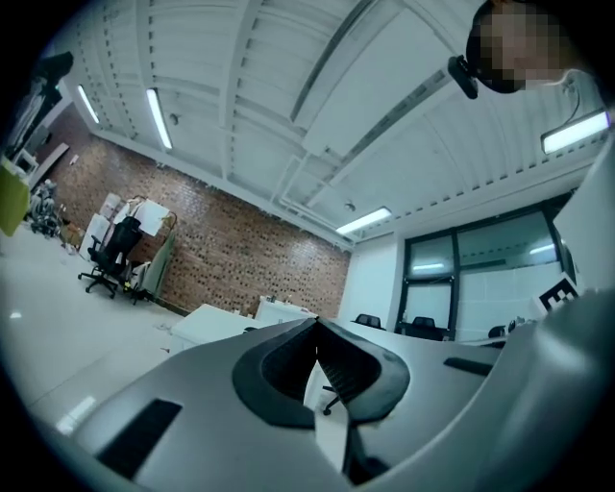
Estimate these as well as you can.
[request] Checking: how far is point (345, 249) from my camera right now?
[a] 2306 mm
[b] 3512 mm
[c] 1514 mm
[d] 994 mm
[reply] [b]
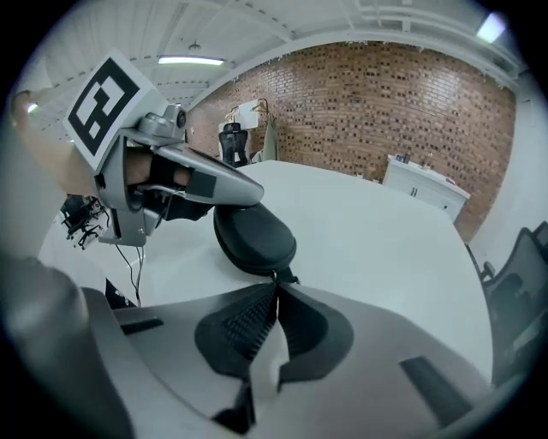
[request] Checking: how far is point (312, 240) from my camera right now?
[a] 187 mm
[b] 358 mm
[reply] [a]
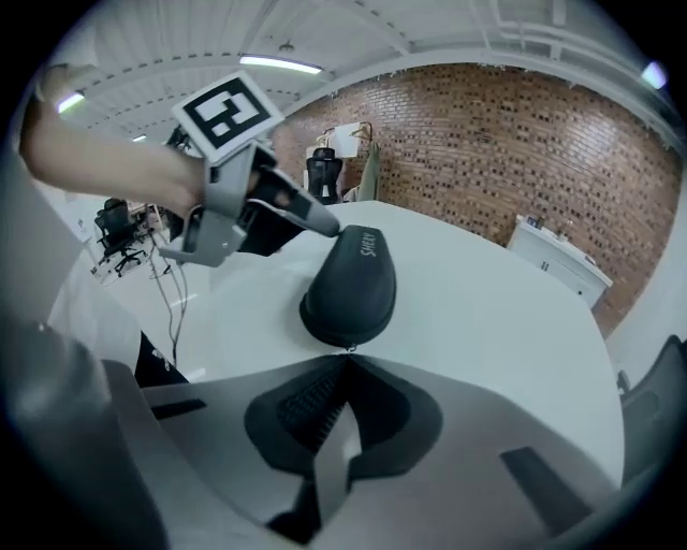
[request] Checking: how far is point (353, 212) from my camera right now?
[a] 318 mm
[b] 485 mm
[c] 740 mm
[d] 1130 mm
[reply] [b]
